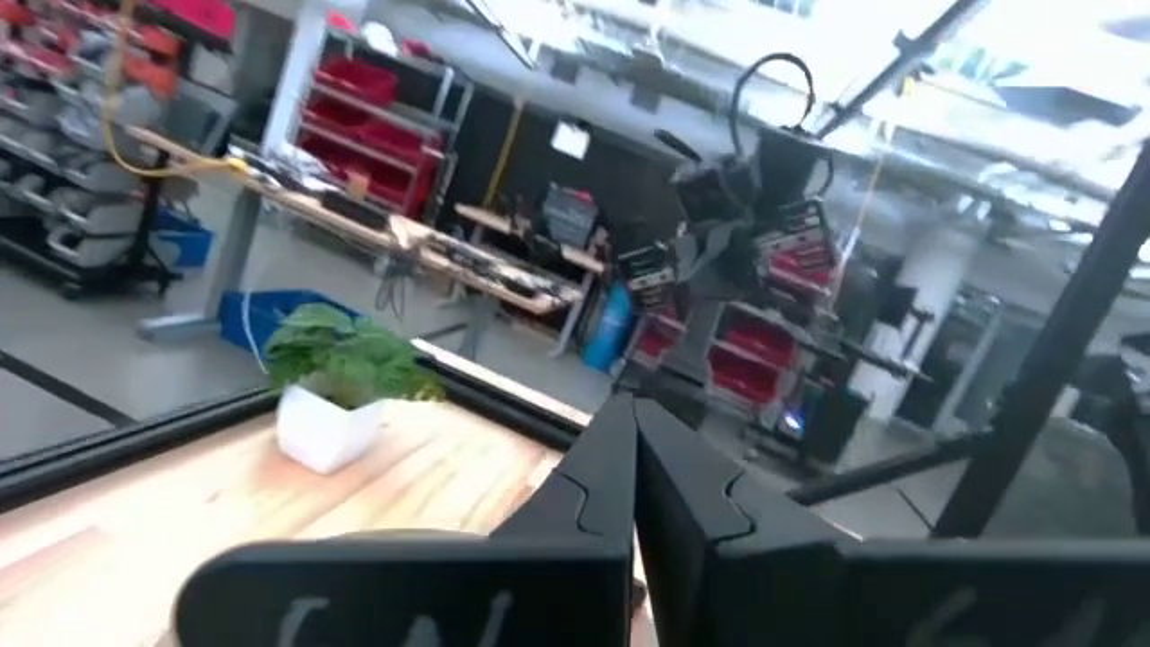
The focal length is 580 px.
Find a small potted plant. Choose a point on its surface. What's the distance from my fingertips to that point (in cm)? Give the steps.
Where the fingertips would meet: pixel (633, 430), depth: about 11.0 cm
Small potted plant: pixel (345, 369), depth: about 45.9 cm
Ahead = object depth - fingertip depth = 45.9 - 11.0 = 34.9 cm
Right of the fingertips: about -19.5 cm
Down from the fingertips: about 1.3 cm
Total distance = sqrt(ahead^2 + right^2 + down^2) = sqrt(34.9^2 + (-19.5)^2 + 1.3^2) = 40.0 cm
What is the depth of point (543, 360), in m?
4.229
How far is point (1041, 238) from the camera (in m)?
3.946
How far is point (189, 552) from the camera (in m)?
0.367
